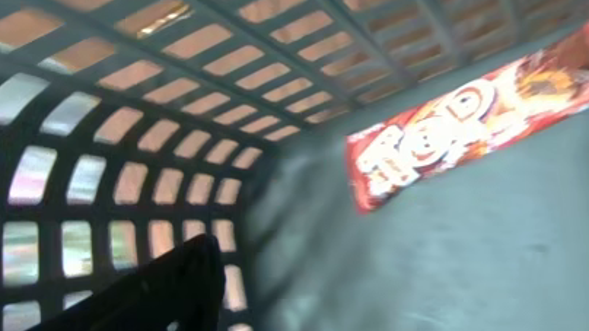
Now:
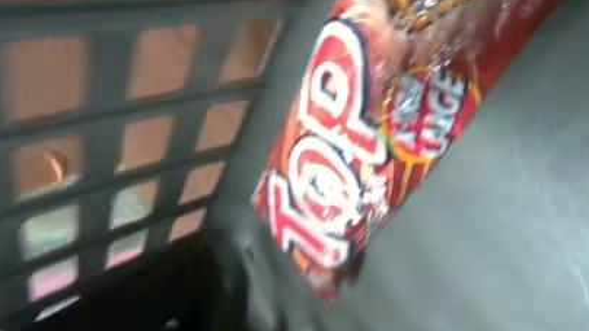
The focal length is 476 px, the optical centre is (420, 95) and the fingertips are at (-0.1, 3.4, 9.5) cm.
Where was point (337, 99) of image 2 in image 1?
[468, 108]
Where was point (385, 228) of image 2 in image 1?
[430, 180]
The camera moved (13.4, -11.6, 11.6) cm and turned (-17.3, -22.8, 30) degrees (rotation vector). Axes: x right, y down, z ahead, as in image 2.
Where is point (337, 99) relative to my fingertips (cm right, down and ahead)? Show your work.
Same point in image 1: (468, 108)
Lens distortion: small
With the camera's turn undone = (468, 108) rotated by (17.3, 22.8, -30) degrees = (637, -129)
Shift in x = 637 − 337 = 300 px
Pixels from centre = 637 − 420 = 217 px
Depth = (focal length × move right − pixels from centre × move ahead) ÷ shift = (476 × 13.4 − 217 × 11.6) ÷ 300 = (6378.4 − 2517.2) ÷ 300 = 3861.2 ÷ 300 = 12.9 cm
Right of the camera = (x − centre x) × depth ÷ focal length = (337 − 420) × 12.9 ÷ 476 = -2.2 cm
Down from the camera = (y − centre y) × depth ÷ focal length = (99 − 95) × 12.9 ÷ 476 = 0.1 cm
From the fingertips = (right, down, depth) − fingertips = (-2.2, 0.1, 12.9) − (-0.1, 3.4, 9.5) = (-2.1, -3.3, 3.4) cm
Between the fingers? no
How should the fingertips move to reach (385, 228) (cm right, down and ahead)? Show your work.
Same point in image 1: (430, 180)
Lens distortion: small
With the camera's turn undone = (430, 180) rotated by (17.3, 22.8, -30) degrees = (631, -30)
Shift in y = -30 − 228 = -258 px
Pixels from centre = -30 − 95 = -125 px
Depth = (focal length × move down − pixels from centre × move ahead) ÷ shift = (476 × (-11.6) − (-125) × 11.6) ÷ (-258) = (-5521.6 − (-1450)) ÷ (-258) = -4071.6 ÷ (-258) = 15.8 cm
Right of the camera = (x − centre x) × depth ÷ focal length = (385 − 420) × 15.8 ÷ 476 = -1.2 cm
Down from the camera = (y − centre y) × depth ÷ focal length = (228 − 95) × 15.8 ÷ 476 = 4.4 cm
From the fingertips = (right, down, depth) − fingertips = (-1.2, 4.4, 15.8) − (-0.1, 3.4, 9.5) = (-1.1, 1.0, 6.3) cm
Between the fingers? no
